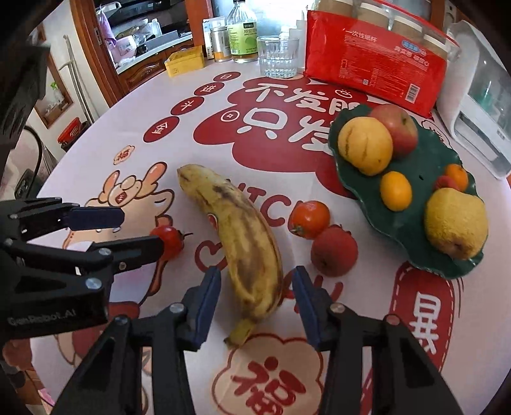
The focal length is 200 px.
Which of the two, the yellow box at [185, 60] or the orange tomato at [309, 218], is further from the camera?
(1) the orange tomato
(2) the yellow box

2

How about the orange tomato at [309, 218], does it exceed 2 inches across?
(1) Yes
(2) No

2

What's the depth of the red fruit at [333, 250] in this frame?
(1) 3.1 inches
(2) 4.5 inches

2

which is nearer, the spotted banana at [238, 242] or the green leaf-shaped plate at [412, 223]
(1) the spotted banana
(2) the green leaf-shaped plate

1

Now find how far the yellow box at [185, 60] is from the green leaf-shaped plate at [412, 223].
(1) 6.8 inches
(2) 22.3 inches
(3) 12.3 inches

2

